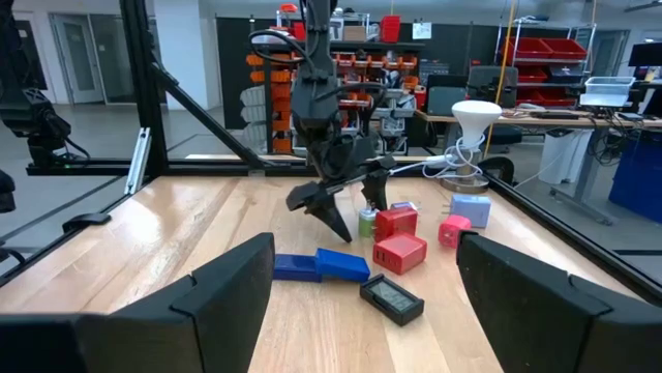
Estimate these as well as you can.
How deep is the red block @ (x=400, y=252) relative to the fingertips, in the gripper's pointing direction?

Around 260mm to go.

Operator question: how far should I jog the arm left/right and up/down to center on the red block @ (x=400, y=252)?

Roughly 73mm to the right and 160mm down.

